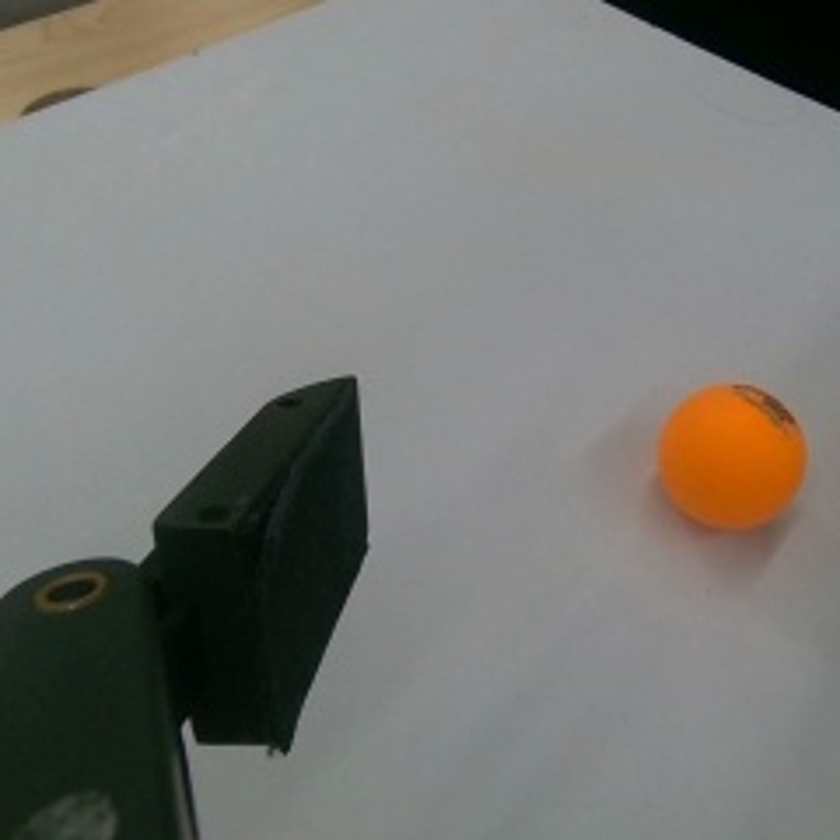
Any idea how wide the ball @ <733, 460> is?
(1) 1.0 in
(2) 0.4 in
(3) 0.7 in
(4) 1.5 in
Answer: 4
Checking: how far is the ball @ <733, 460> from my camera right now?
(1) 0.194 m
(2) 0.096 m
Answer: 1
